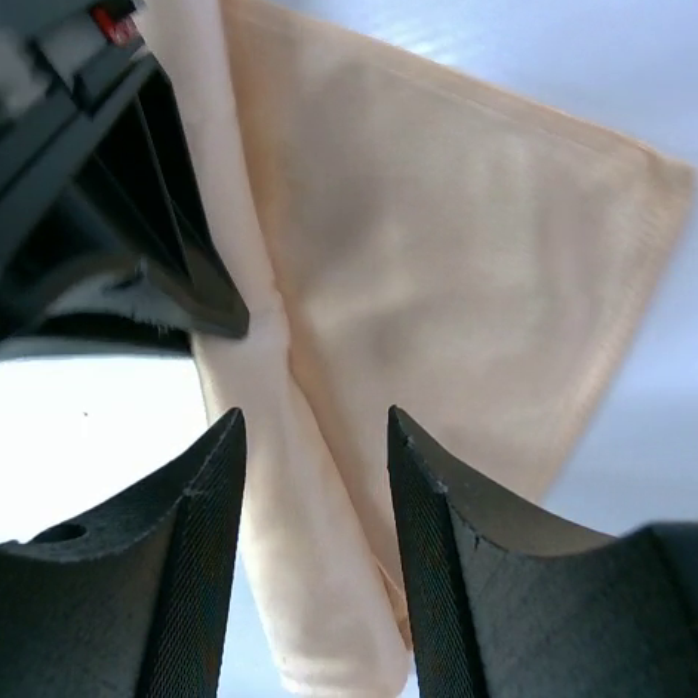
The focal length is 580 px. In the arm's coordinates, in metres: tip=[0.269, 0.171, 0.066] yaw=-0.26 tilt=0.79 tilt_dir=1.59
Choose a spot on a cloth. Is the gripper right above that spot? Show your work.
Cloth: pixel (445, 249)
Where the gripper would land: (358, 385)
Gap right in the picture ≈ 0.029 m
Gap up in the picture ≈ 0.047 m
Picture right, in the arm's axes = (cos(yaw), sin(yaw)) = (cos(-0.26), sin(-0.26)) = (0.966, -0.257)
Picture up, in the arm's axes = (-sin(yaw), cos(yaw)) = (0.257, 0.966)
Move = gap right * picture right + gap up * picture up = 0.029 * (0.966, -0.257) + 0.047 * (0.257, 0.966) = (0.040, 0.038) m
Goal = tip + move = (0.269, 0.171) + (0.040, 0.038) = (0.309, 0.209) m
Distance to move = sqrt(0.040^2 + 0.038^2) = 0.055 m
Lined up (within 0.02 m)? 0.055 >= 0.02, so no
